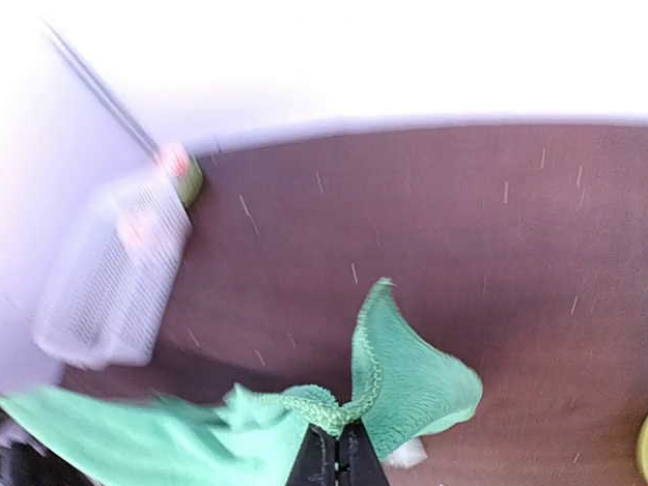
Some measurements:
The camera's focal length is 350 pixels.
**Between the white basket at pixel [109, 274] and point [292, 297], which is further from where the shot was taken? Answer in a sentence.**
From the camera's viewpoint, the farther of point [292, 297] and the white basket at pixel [109, 274] is the white basket at pixel [109, 274].

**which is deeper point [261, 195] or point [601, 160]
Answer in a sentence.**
As for point [261, 195] and point [601, 160], the farther away is point [261, 195].

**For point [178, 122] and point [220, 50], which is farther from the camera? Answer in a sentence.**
Comparing point [220, 50] and point [178, 122], the more distant object is point [178, 122].

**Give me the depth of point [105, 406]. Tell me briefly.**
Point [105, 406] appears at a camera distance of 0.286 meters.

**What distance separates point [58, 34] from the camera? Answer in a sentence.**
The distance between the camera and point [58, 34] comes out to 0.546 meters.

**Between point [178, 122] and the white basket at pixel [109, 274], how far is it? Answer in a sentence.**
Between the white basket at pixel [109, 274] and point [178, 122], the distance is 0.379 meters.

